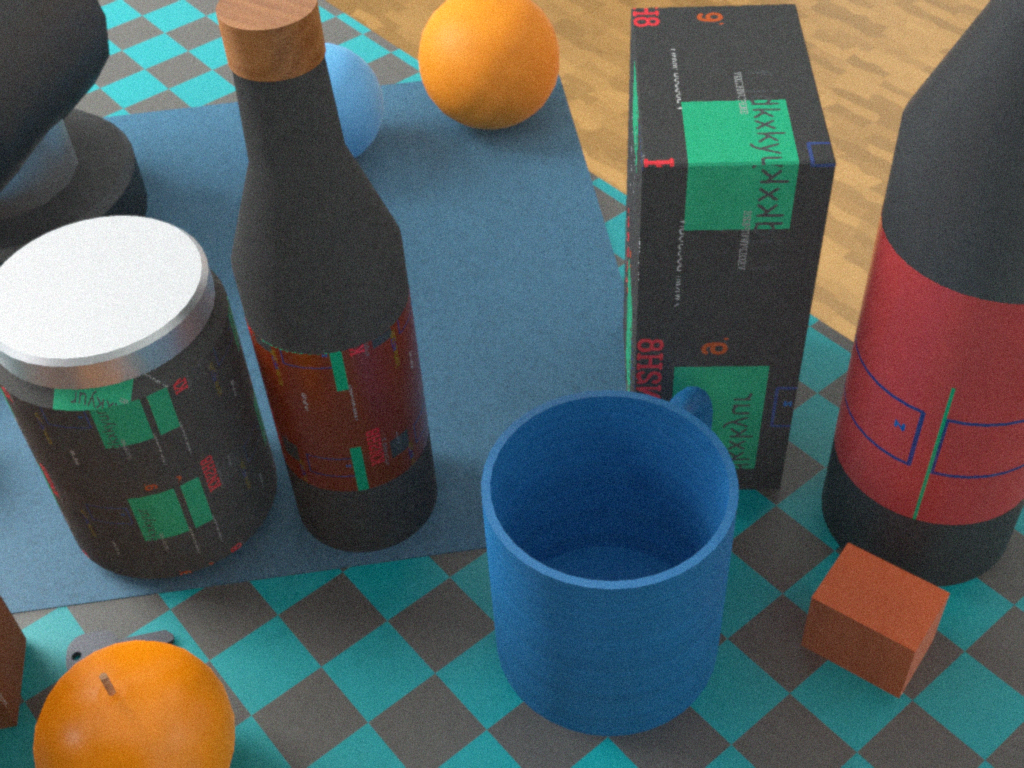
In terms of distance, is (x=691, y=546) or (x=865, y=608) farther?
(x=691, y=546)

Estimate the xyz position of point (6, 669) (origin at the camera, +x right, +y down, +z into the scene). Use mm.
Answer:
(-188, 106, 460)

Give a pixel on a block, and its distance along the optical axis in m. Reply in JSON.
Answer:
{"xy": [873, 619], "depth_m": 0.440}

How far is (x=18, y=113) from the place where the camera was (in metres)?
0.572

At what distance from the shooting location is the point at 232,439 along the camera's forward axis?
1.559 ft

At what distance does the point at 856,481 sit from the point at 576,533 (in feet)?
0.363

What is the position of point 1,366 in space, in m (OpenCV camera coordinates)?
(-0.182, -0.006, 0.439)

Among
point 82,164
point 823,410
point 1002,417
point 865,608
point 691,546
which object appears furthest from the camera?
point 82,164

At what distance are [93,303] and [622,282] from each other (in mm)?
275

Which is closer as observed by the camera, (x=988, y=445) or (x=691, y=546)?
(x=988, y=445)

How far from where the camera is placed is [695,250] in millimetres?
430

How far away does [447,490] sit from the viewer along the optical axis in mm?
531

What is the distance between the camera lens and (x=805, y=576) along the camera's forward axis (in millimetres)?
493

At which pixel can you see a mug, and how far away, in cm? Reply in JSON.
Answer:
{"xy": [609, 522], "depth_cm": 49.1}

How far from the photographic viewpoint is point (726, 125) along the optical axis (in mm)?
418

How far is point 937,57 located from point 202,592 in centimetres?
166.8

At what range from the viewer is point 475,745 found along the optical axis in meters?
0.448

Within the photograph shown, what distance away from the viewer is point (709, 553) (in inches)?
15.33

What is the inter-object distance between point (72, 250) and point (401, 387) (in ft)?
0.432
